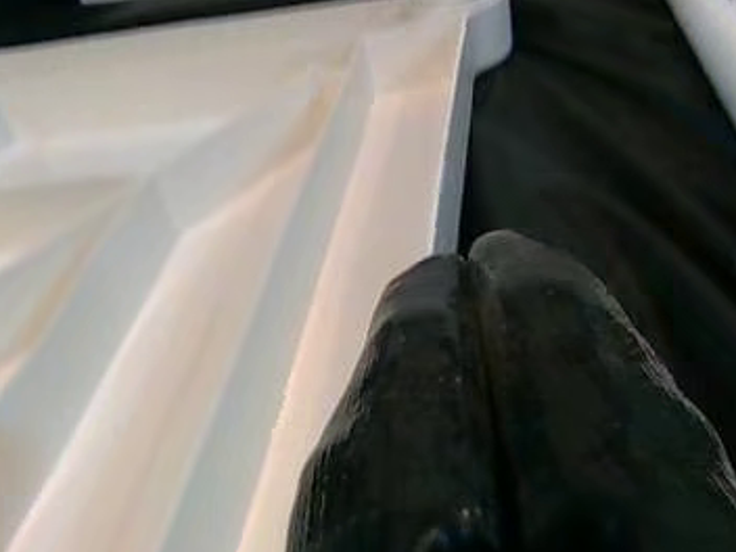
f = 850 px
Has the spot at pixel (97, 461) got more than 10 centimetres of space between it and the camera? yes
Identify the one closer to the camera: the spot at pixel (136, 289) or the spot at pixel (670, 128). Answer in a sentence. The spot at pixel (136, 289) is closest.
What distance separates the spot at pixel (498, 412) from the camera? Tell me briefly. About 6.6 centimetres.
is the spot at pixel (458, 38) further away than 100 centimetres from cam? no
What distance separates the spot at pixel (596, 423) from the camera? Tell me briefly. 6.2 centimetres.
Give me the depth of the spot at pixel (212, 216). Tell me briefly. Depth: 36.5 centimetres.
